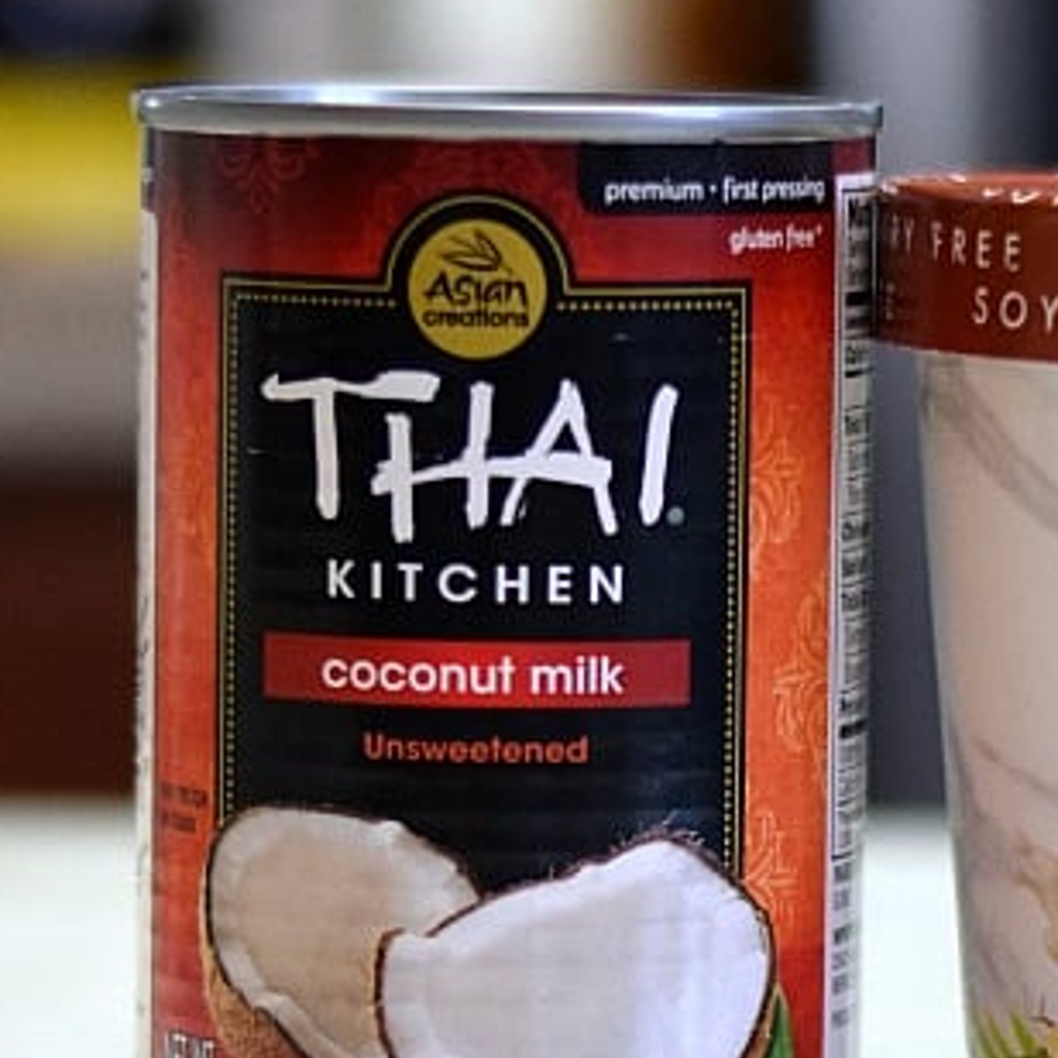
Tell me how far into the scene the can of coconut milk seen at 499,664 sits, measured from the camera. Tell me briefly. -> The can of coconut milk seen at 499,664 lies at roughly 598 mm from the camera.
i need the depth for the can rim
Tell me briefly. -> The can rim has a depth from the camera of 593 mm.
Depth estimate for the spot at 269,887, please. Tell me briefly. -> From the viewpoint of this photo, the spot at 269,887 is 606 mm away.
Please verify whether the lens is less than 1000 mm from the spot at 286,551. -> yes
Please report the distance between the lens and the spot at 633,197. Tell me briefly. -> In this image, the depth of the spot at 633,197 is roughly 595 mm.
